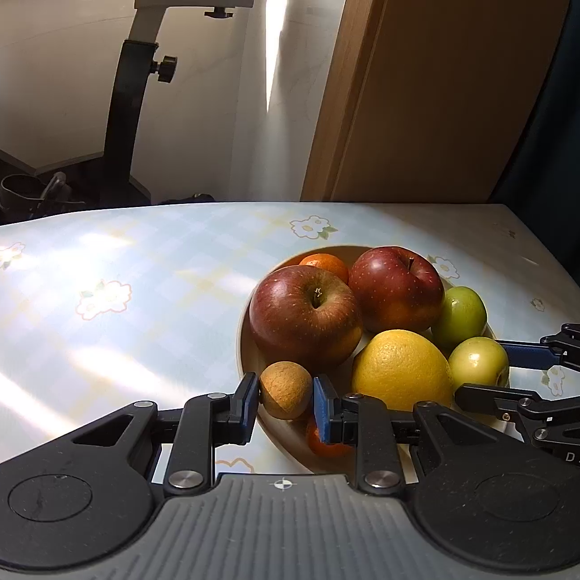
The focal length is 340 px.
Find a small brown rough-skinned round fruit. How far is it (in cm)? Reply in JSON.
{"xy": [286, 389], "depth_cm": 13.5}
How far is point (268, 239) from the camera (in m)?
0.30
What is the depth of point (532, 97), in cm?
32.6
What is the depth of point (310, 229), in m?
0.32
